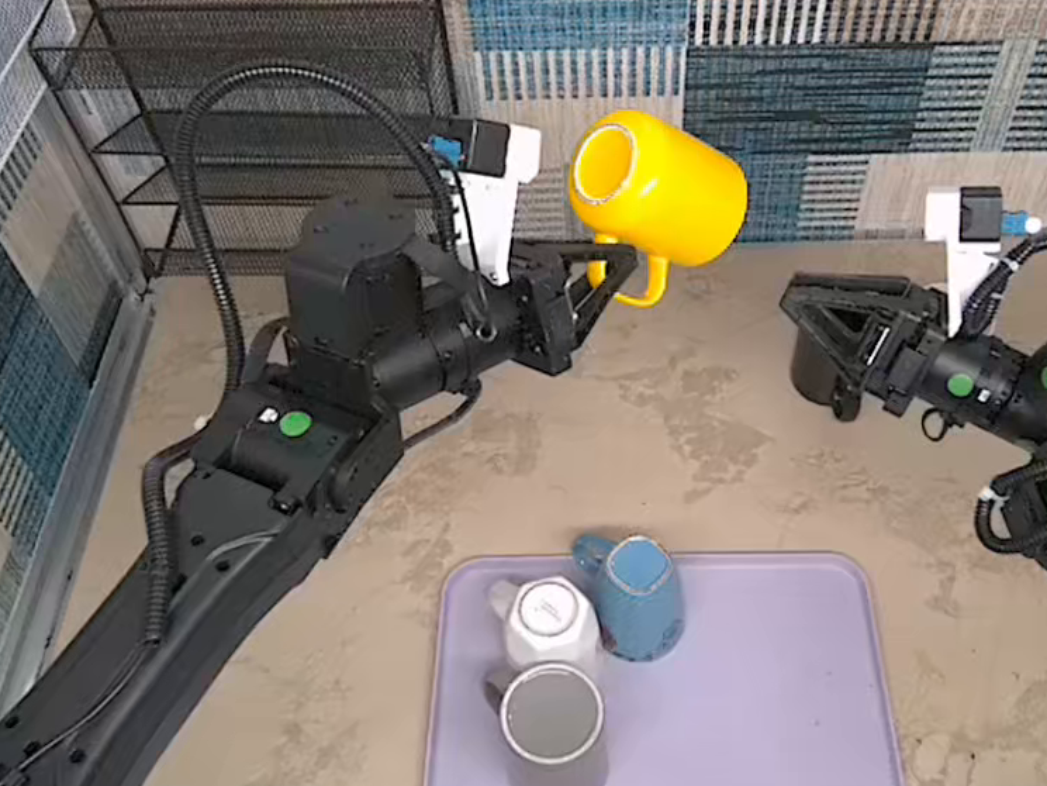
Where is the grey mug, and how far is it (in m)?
(550, 714), 0.780 m
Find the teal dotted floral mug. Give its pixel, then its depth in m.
(635, 583), 0.853 m
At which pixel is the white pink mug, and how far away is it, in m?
(550, 617), 0.832 m
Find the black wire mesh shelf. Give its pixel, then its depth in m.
(206, 99), 0.539 m
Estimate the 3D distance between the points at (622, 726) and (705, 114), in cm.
62.5
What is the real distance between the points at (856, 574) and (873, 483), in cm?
11.2
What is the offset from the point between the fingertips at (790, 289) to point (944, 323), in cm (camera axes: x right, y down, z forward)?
8.9, 2.4, -4.9
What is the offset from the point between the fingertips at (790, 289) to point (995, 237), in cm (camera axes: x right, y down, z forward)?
11.8, -2.9, -5.9
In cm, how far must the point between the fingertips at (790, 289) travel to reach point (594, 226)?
15.0
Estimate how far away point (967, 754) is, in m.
0.87
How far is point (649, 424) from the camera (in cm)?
108.9
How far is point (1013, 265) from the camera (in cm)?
66.8
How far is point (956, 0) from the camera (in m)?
1.04
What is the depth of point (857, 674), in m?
0.92
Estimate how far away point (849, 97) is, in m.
1.13
